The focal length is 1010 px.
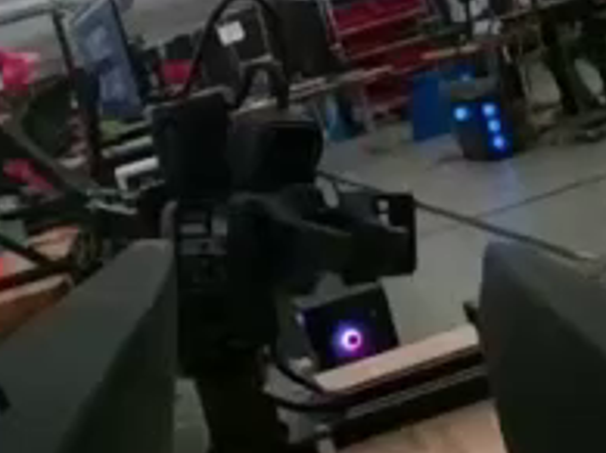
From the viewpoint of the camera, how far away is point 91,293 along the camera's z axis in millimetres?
91

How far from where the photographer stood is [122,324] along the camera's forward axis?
0.083 m

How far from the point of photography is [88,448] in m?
0.069

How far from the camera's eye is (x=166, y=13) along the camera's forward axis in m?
5.520

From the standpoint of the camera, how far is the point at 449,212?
4642mm

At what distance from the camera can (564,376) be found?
0.088 m

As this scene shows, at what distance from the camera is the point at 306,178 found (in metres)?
0.707
